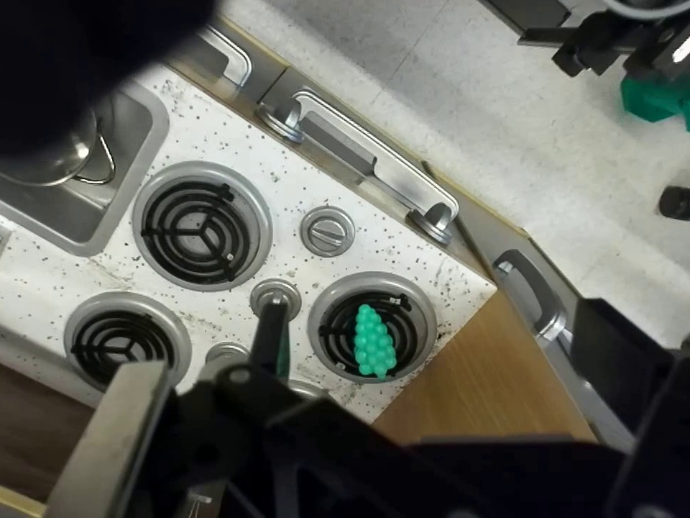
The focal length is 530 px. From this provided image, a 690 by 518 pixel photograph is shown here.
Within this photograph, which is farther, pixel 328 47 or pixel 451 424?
pixel 328 47

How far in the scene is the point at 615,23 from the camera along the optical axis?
0.33 meters

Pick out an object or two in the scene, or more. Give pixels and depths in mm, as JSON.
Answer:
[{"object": "pot", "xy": [52, 165], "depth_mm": 503}]

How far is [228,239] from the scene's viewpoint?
1.702 feet

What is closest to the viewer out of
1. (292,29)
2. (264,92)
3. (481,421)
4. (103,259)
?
(481,421)

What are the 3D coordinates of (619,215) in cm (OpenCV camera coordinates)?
(58.1, -9.2, 112.3)

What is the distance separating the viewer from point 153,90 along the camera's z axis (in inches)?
18.29

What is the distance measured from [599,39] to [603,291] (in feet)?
3.22

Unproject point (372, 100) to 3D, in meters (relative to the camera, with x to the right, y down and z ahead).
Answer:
(0.054, -0.310, 1.031)

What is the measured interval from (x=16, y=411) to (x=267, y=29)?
2.466 ft

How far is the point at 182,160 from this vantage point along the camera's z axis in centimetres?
49.3

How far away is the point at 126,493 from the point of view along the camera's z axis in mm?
78

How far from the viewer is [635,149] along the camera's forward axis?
1065 mm

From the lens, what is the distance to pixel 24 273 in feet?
1.78

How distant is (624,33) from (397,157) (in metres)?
0.33

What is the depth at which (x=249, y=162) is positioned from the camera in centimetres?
49.5

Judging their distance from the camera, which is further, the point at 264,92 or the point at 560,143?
the point at 560,143

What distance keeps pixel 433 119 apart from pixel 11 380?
2.706 ft
